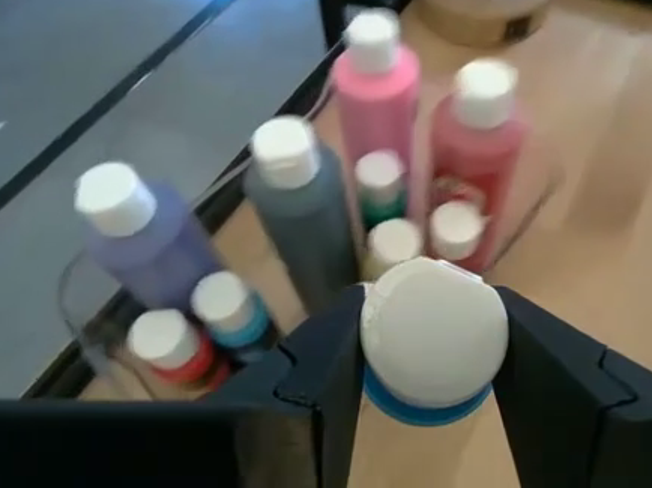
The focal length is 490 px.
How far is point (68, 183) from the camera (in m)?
1.505
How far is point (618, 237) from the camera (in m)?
0.371
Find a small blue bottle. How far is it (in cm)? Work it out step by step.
Pixel: (436, 353)
Opposite edges: (360, 326), (502, 361)
Size in the image = sqrt((502 - 360)**2 + (361 - 326)**2) = 146 px
Physical size ~ 2.6 cm
Depth = focal length * physical size / size in the image = 490 * 2.6 / 146 = 8.7 cm
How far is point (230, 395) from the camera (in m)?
0.060
